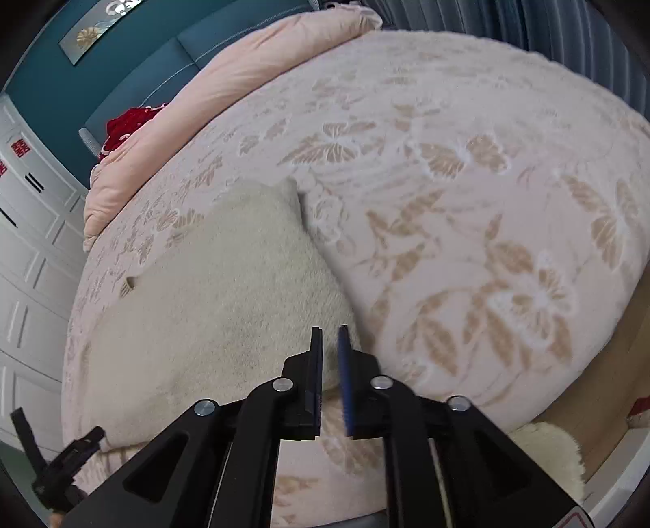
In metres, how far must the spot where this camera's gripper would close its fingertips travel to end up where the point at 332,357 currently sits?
0.02

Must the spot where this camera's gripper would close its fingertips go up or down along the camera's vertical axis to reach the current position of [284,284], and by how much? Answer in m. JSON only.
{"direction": "up", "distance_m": 0.028}

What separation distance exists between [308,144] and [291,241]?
8.46 inches

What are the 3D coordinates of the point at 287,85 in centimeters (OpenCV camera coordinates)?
(-12.9, -61.1, 64.4)

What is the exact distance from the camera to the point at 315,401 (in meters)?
0.07

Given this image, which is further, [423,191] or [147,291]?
[147,291]

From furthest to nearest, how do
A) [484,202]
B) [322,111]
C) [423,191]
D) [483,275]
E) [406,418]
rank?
[322,111] > [423,191] > [484,202] > [483,275] > [406,418]

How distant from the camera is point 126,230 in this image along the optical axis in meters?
0.56

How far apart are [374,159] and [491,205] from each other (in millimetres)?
141

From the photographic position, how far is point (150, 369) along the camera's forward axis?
7.80 inches

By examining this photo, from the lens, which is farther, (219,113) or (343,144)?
(219,113)

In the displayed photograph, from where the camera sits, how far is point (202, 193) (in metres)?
0.41

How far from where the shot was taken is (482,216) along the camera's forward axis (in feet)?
0.57

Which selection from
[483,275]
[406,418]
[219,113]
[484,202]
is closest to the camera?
[406,418]

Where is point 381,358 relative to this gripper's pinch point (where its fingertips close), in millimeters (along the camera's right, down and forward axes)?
(34, 19, 26)

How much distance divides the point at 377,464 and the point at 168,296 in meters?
0.26

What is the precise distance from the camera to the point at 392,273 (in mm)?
183

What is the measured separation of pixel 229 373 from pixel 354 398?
12.0 centimetres

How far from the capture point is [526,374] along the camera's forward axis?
0.11m

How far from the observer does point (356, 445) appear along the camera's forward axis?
0.13m

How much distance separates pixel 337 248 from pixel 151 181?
0.88 m

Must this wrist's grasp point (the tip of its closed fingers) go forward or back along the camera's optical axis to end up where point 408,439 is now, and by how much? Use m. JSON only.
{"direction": "back", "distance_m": 0.075}

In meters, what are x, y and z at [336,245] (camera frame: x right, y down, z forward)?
(0.009, -0.024, 0.217)

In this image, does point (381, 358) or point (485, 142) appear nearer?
point (381, 358)

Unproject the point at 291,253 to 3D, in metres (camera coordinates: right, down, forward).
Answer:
(-0.027, -0.015, 0.192)

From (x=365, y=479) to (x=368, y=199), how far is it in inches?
9.17

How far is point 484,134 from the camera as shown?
0.724 feet
